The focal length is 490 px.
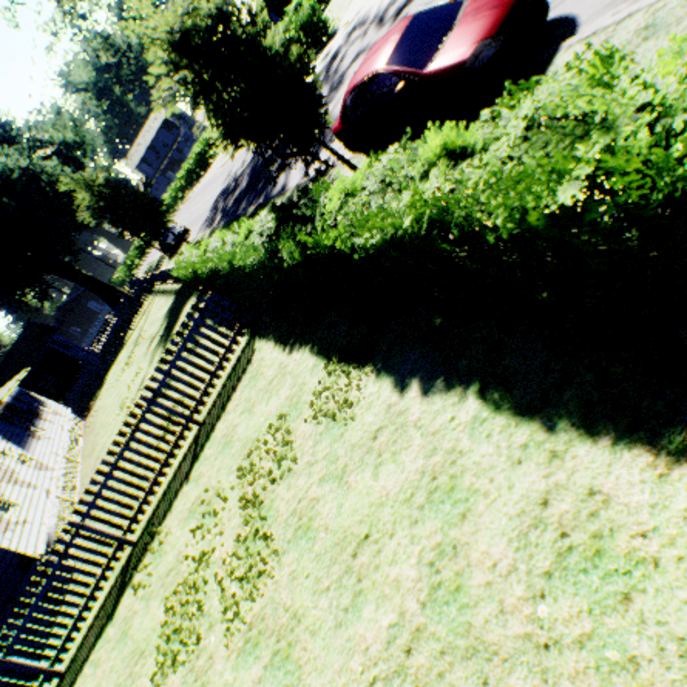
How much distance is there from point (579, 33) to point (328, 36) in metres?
25.4

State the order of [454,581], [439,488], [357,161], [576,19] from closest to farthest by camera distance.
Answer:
[454,581], [439,488], [576,19], [357,161]

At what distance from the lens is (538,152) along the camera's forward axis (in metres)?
3.51

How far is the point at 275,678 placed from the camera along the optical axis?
562 centimetres

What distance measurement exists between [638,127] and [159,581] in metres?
10.2

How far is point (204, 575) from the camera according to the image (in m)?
8.06

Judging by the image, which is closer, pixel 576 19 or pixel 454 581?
pixel 454 581

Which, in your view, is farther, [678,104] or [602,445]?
[602,445]

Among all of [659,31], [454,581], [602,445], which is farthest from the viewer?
[659,31]

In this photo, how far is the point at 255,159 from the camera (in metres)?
27.7

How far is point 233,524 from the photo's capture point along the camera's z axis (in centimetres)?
816

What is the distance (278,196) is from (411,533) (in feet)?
47.6

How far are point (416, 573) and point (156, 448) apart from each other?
8.68 meters

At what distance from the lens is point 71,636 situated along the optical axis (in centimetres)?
1130

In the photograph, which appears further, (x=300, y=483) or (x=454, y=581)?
(x=300, y=483)

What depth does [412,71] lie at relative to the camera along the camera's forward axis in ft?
27.0

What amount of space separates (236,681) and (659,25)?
29.9 ft

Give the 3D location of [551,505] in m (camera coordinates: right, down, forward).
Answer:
(1.63, 1.27, 4.07)

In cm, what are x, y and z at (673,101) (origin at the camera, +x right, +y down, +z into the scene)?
(180, -134, 275)

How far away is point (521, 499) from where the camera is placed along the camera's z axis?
14.1 feet

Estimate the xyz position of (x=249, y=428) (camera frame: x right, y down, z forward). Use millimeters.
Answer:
(-1855, 1623, 9580)

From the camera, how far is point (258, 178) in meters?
23.6

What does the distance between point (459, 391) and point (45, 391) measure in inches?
1579
